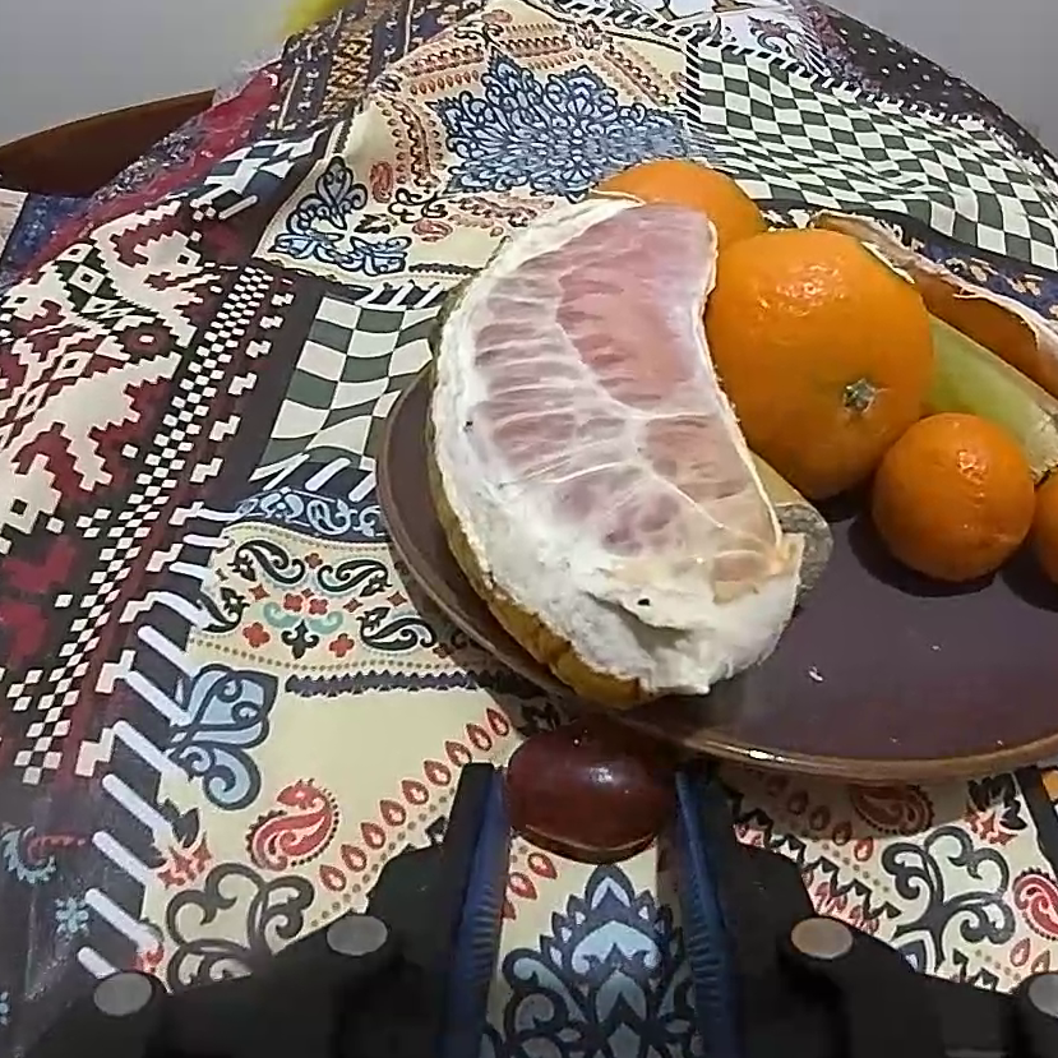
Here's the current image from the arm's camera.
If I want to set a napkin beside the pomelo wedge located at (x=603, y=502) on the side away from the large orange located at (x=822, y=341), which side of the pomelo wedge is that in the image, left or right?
left
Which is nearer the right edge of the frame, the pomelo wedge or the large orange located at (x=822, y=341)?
the large orange
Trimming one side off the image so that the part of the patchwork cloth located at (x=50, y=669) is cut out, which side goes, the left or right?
left
